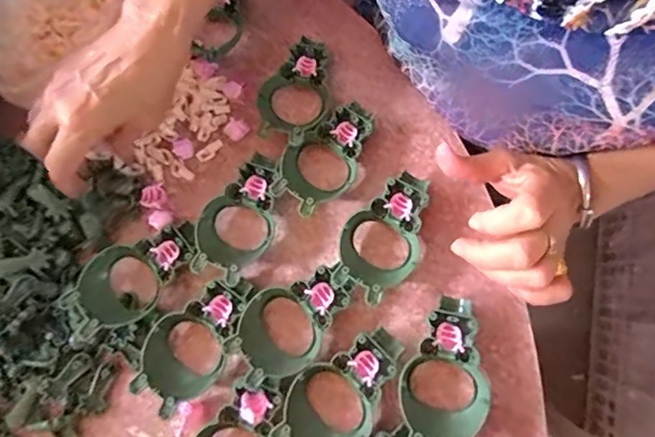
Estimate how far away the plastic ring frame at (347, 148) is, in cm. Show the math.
Edge pixels: (284, 185), (374, 123)
Real size ~ 9.0 cm
Size in the image = sqrt((374 - 284)**2 + (185 - 123)**2) = 109 px
Focal length ~ 450 px
Depth = focal length * real size / size in the image = 450 * 9.0 / 109 = 37.2 cm
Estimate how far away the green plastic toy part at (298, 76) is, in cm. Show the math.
Edge pixels: (325, 47), (261, 132)
Real size ~ 9.2 cm
Size in the image = sqrt((325 - 261)**2 + (132 - 47)**2) = 106 px
Depth = focal length * real size / size in the image = 450 * 9.2 / 106 = 39.1 cm
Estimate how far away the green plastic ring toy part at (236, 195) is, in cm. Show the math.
Edge pixels: (277, 171), (199, 255)
Real size ~ 9.1 cm
Size in the image = sqrt((277 - 199)**2 + (255 - 171)**2) = 115 px
Depth = focal length * real size / size in the image = 450 * 9.1 / 115 = 35.6 cm
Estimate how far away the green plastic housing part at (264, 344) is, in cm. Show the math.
Edge pixels: (339, 263), (267, 377)
Real size ~ 10.1 cm
Size in the image = sqrt((339 - 267)**2 + (377 - 263)**2) = 135 px
Depth = focal length * real size / size in the image = 450 * 10.1 / 135 = 33.7 cm
